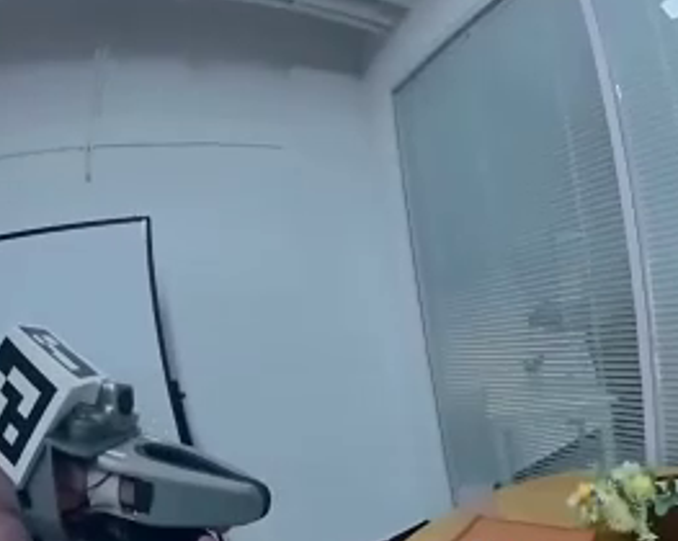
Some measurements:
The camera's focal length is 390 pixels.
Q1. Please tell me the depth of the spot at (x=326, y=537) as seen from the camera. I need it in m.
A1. about 1.623 meters

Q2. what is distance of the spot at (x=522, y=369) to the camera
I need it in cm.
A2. about 126.4 centimeters

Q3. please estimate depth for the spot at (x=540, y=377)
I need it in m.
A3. about 1.181 meters

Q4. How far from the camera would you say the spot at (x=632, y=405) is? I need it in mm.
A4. about 833 millimeters

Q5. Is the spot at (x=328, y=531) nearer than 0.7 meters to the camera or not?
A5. no

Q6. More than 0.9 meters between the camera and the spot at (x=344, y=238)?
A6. yes

